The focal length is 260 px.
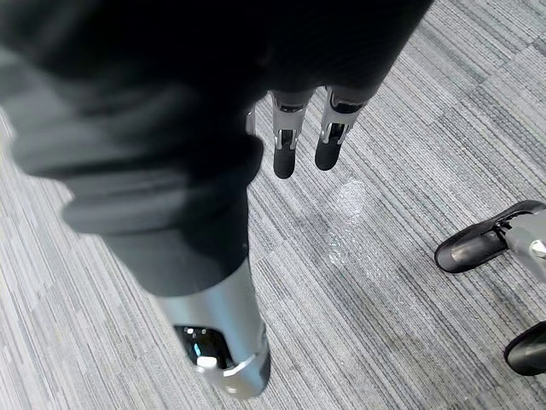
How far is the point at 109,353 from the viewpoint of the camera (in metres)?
0.796

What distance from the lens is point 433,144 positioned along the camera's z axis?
0.535m

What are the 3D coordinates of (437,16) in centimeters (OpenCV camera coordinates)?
(38.1, -44.1, 56.5)

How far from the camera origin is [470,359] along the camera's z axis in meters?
0.478

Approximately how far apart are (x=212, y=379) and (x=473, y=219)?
1.941 feet

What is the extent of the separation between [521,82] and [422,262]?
40.5 cm

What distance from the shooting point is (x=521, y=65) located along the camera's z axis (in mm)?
498

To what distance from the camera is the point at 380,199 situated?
1.827 feet

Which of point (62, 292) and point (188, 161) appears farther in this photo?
point (62, 292)

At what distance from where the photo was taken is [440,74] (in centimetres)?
54.7

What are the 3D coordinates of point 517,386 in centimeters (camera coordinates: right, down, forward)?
(45.5, 31.0, 45.0)

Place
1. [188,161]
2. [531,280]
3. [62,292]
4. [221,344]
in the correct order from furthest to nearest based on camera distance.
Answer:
[62,292], [531,280], [221,344], [188,161]

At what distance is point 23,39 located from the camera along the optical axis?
1.36 inches

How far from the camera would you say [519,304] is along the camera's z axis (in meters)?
0.458

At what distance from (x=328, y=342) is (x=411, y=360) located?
6.35 inches

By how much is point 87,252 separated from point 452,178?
1.053 metres

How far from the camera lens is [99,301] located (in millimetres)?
826

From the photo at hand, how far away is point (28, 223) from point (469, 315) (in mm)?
1523

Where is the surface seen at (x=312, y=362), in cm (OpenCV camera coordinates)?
(10.3, 32.6, 56.9)

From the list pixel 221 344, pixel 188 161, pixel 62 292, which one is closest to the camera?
pixel 188 161

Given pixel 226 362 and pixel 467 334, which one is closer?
pixel 226 362

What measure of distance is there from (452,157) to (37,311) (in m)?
1.487
